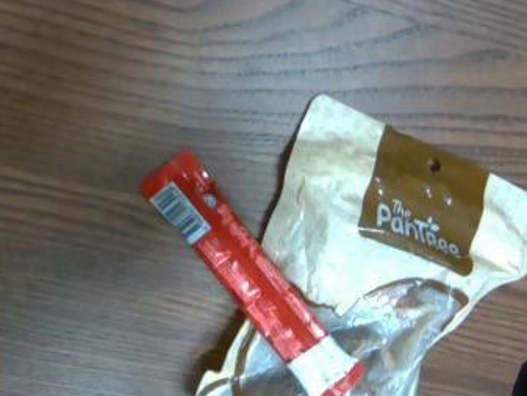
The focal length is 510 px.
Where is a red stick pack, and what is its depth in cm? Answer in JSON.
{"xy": [179, 190], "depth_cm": 26.4}
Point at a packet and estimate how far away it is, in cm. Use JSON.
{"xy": [402, 230], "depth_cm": 26.1}
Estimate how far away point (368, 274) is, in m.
0.266
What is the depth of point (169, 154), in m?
0.265
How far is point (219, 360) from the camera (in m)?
0.296
